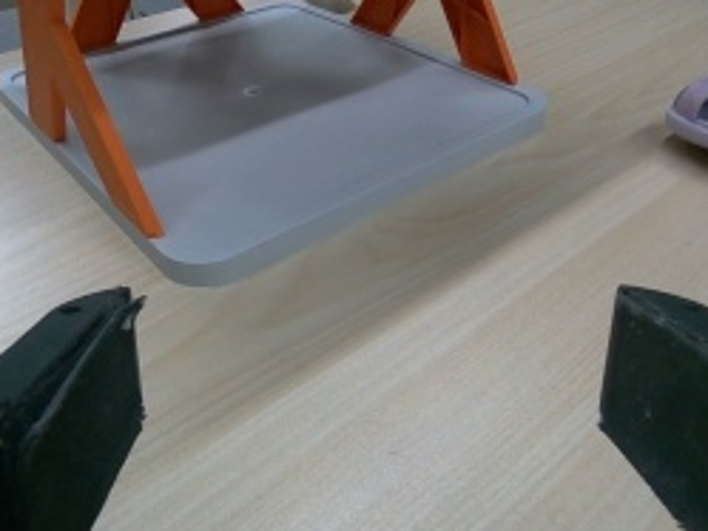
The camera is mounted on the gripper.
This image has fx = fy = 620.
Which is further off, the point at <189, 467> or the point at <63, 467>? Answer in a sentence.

It's the point at <189, 467>.

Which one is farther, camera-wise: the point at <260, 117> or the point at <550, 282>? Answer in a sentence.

The point at <260, 117> is further.

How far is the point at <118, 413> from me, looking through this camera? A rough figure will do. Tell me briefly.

Around 87 millimetres.

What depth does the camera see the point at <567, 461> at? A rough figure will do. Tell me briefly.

About 187 millimetres from the camera.

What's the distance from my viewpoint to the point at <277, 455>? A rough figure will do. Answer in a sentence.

That's 184 millimetres.

